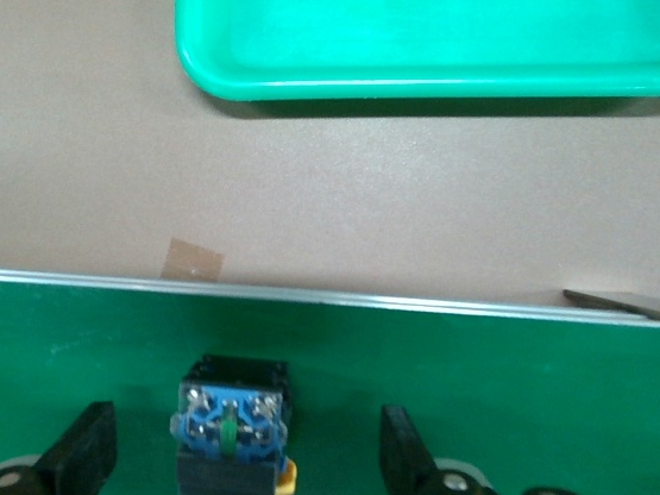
end effector tip to the yellow-capped button @ column 230, row 438 distance ... 1 inch
